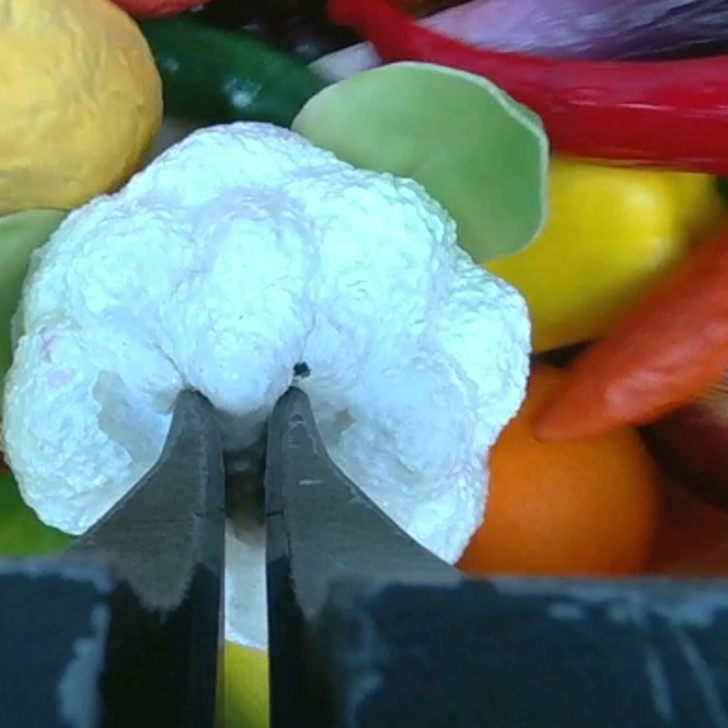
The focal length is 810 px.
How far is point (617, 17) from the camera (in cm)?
18.5
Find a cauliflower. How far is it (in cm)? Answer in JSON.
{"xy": [268, 260], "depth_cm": 14.0}
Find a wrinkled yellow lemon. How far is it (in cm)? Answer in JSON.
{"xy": [21, 112], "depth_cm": 16.4}
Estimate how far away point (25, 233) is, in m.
0.163
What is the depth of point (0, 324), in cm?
16.6
